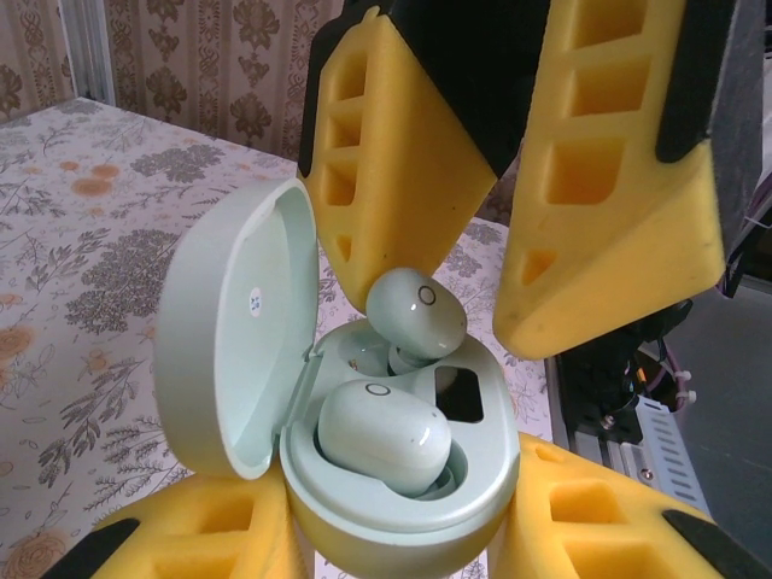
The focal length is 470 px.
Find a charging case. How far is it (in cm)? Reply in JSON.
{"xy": [245, 380], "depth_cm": 7.2}
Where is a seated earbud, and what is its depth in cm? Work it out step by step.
Pixel: (379, 431)
Edge pixels: (322, 406), (446, 462)
Apparent size = sqrt((446 - 322)^2 + (462 - 406)^2) = 136 px
Real size: about 2.1 cm
Distance = focal length * real size / apparent size = 470 * 2.1 / 136 = 7.3 cm
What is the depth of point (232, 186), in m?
0.594
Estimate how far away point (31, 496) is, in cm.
27.7
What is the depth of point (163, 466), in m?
0.308
